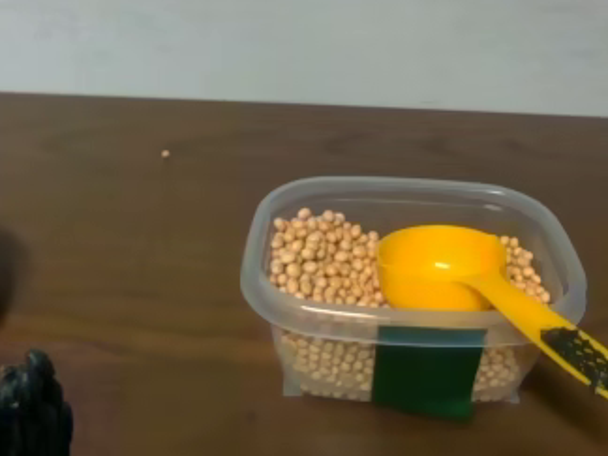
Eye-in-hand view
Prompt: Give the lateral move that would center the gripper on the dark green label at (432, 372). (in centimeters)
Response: Right by 3.4 cm

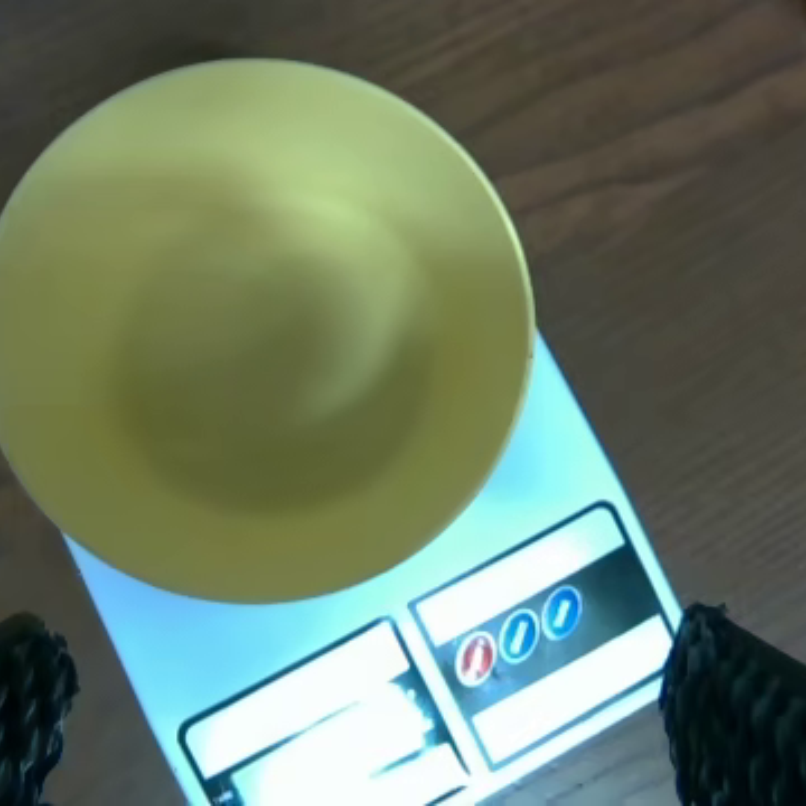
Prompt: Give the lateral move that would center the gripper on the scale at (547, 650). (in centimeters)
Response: Right by 5.2 cm

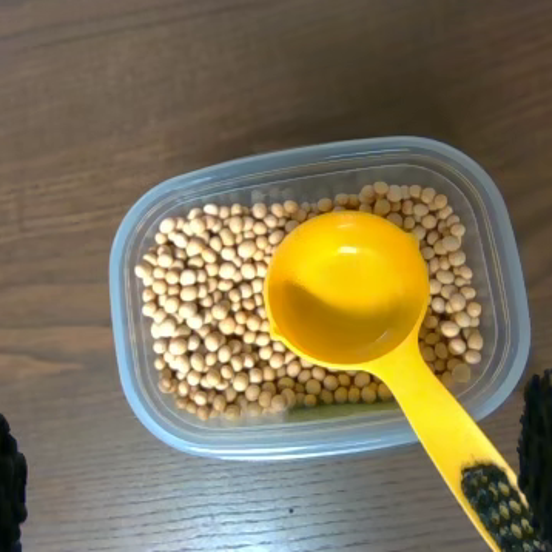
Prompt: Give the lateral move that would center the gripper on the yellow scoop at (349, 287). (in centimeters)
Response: Right by 4.1 cm

